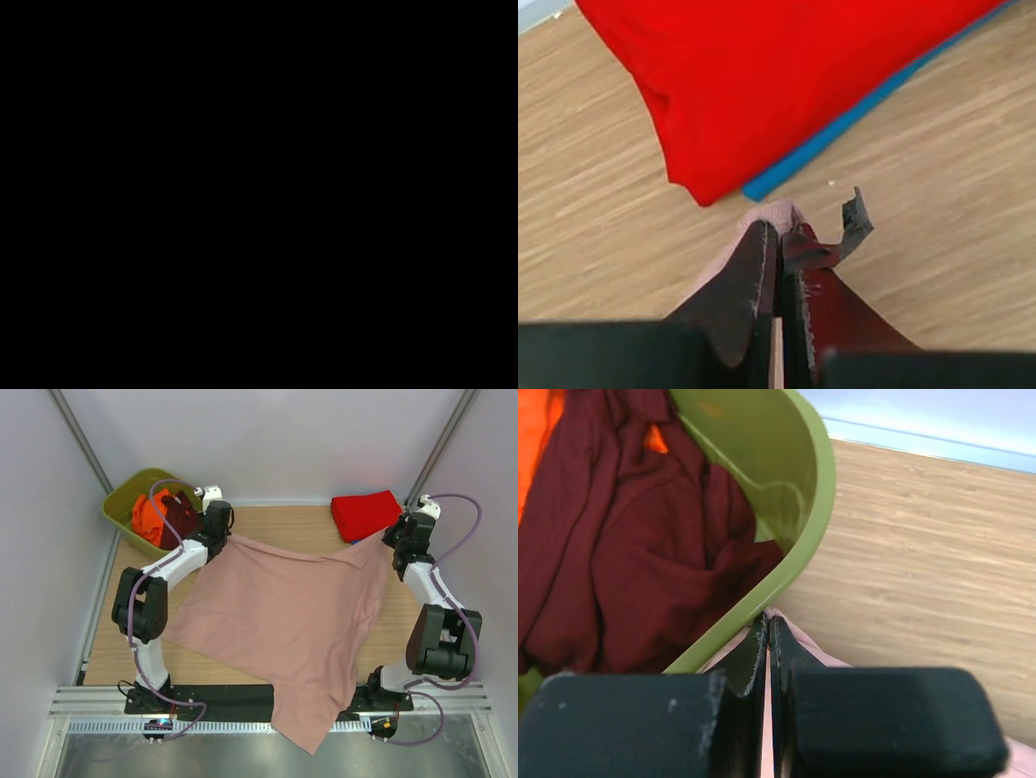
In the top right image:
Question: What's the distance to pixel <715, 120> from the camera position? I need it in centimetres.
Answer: Looks like 32.8 centimetres.

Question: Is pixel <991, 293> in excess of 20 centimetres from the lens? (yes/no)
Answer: Yes.

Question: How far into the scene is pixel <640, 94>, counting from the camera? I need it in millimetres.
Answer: 402 millimetres from the camera.

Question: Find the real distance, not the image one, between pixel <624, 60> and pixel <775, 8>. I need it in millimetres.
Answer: It's about 104 millimetres.

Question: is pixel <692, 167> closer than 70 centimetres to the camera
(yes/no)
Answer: Yes.

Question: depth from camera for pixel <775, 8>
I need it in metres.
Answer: It's about 0.322 metres away.

